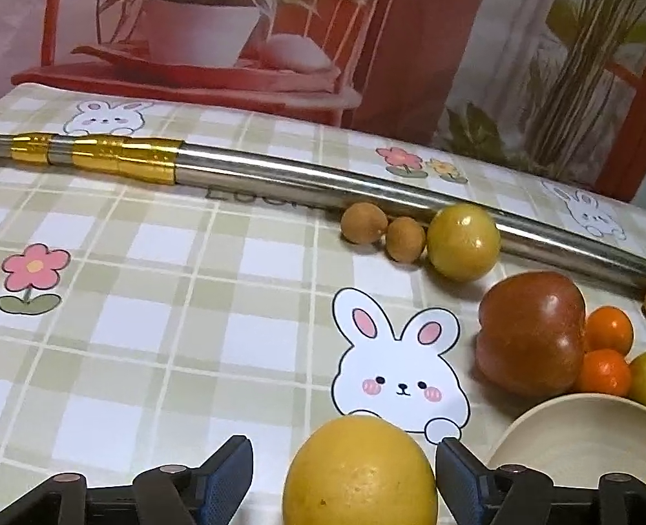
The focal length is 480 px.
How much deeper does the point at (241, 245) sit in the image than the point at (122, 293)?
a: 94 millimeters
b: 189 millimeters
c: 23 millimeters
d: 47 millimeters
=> d
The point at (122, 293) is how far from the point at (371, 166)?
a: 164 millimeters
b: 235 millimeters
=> b
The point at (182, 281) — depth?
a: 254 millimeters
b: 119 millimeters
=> a
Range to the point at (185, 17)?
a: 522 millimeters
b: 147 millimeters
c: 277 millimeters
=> a
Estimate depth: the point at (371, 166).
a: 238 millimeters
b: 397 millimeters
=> b
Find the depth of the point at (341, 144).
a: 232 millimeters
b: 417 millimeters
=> b
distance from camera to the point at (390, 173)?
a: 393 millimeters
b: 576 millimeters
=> a
